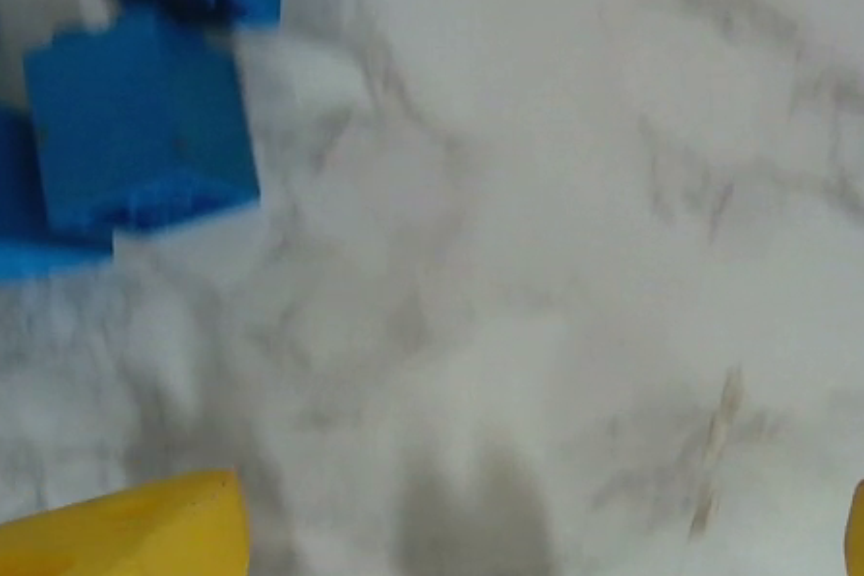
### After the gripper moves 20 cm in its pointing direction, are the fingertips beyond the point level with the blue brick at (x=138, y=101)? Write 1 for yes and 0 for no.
1

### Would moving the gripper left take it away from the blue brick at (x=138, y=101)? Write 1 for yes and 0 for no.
0

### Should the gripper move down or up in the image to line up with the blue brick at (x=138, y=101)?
Up.

